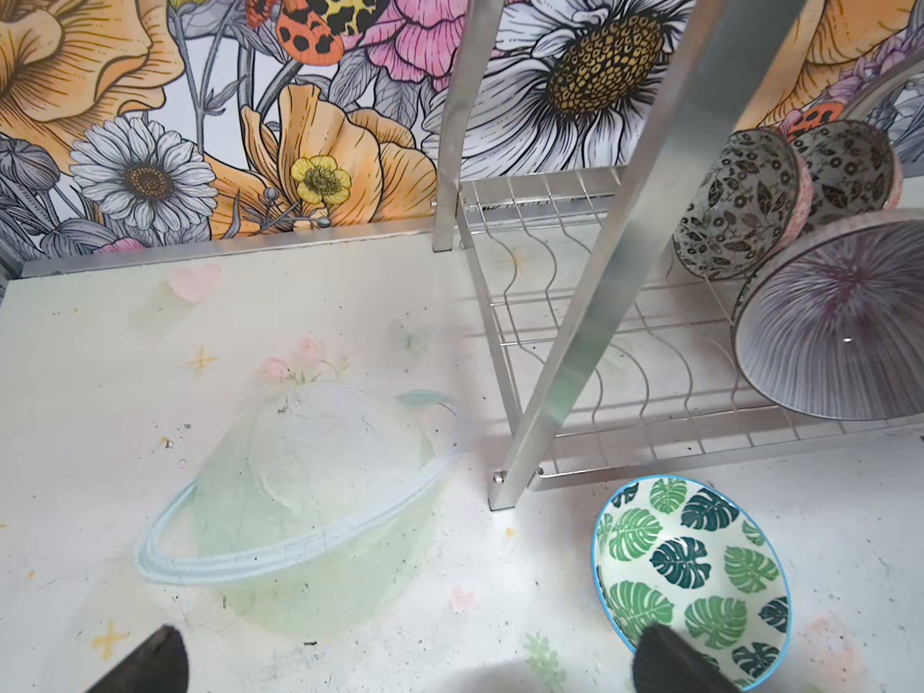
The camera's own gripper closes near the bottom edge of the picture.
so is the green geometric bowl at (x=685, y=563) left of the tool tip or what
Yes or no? No.
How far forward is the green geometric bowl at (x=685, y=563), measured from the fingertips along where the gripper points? 7.4 in.
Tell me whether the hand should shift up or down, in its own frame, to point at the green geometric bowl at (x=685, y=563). Down.
